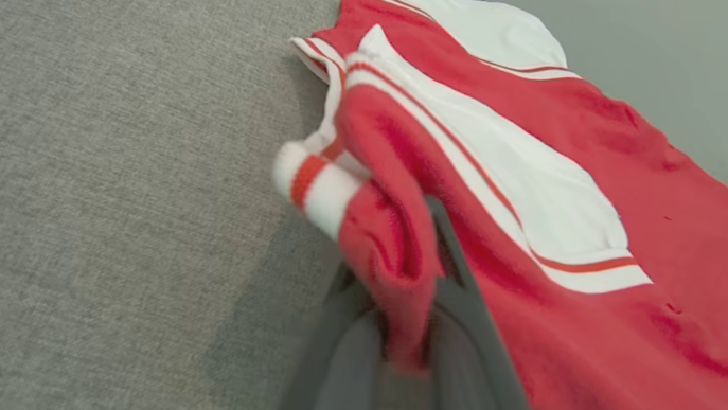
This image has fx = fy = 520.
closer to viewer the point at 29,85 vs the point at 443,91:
the point at 29,85
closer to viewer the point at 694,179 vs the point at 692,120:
the point at 694,179
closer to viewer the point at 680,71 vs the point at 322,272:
the point at 322,272
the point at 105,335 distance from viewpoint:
5.1 inches
